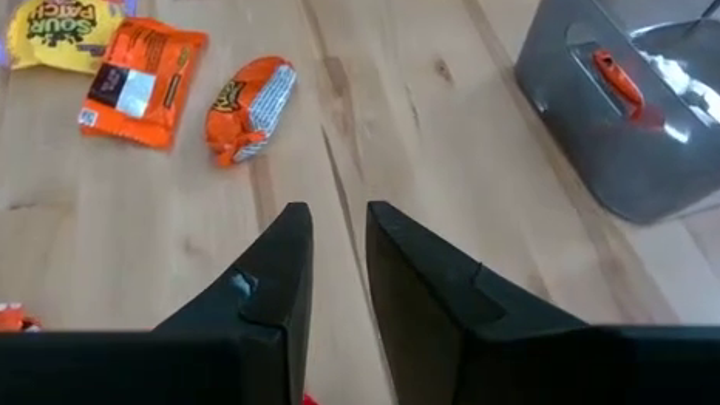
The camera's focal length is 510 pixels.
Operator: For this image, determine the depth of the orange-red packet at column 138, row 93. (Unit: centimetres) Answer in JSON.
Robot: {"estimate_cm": 27.4}
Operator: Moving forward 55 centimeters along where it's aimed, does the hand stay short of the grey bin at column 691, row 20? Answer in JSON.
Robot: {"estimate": false}
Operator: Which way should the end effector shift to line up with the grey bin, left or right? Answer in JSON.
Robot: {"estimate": "right"}
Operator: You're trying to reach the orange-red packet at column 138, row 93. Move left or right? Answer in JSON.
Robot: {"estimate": "left"}
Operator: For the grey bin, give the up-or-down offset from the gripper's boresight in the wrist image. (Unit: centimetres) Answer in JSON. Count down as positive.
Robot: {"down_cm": -1.5}
